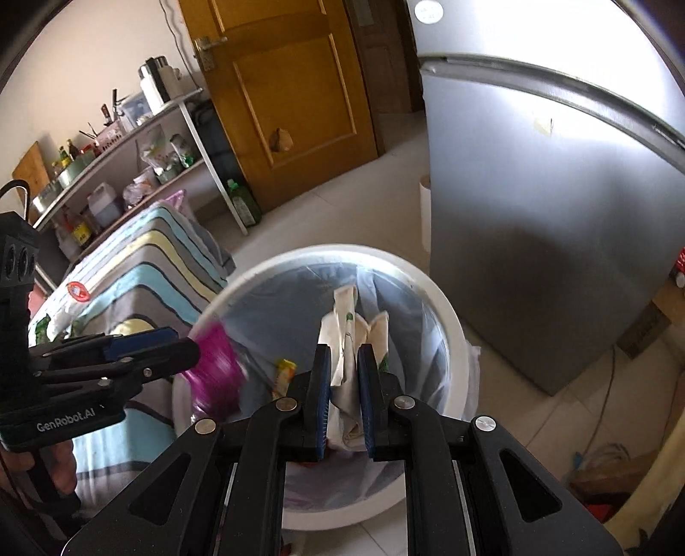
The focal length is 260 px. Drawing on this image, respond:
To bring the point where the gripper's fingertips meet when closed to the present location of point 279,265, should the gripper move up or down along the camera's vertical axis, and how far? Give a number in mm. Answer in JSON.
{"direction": "up", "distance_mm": 59}

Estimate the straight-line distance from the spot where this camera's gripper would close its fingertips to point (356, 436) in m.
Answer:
0.040

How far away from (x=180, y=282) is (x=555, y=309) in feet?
1.990

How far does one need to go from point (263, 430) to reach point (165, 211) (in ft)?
1.631

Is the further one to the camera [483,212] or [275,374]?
[483,212]

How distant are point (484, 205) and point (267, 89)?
1068mm

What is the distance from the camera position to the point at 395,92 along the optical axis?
2042 millimetres

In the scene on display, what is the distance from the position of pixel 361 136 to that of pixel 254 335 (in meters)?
1.367

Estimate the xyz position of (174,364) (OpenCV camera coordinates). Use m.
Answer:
(-0.092, 0.042, 0.120)

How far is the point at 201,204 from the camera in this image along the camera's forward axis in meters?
1.246

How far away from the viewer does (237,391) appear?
178mm

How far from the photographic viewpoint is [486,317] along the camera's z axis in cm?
53.5

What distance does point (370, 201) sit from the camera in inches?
45.19

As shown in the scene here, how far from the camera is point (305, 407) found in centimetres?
7.9

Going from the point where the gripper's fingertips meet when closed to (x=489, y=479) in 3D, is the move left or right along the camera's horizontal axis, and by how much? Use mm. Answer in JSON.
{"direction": "right", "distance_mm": 35}

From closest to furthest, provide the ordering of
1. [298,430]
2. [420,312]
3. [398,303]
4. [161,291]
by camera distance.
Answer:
1. [298,430]
2. [420,312]
3. [398,303]
4. [161,291]

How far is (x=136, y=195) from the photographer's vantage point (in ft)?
3.125

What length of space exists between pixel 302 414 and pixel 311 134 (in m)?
1.349

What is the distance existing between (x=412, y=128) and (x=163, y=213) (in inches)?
79.08

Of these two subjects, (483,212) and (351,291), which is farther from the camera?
(483,212)

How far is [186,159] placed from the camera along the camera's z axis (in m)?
1.027

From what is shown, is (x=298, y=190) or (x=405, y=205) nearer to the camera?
(x=405, y=205)

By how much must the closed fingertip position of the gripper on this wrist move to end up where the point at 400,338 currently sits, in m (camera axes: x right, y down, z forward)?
(0.060, 0.014, 0.132)

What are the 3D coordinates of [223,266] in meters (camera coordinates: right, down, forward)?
(-0.296, -0.054, 0.618)

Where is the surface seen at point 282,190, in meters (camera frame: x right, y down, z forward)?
(-0.296, -0.495, 1.252)

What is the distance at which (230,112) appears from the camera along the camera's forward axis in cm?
88.4

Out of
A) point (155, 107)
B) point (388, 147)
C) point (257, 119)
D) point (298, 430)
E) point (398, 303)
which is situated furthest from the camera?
point (388, 147)
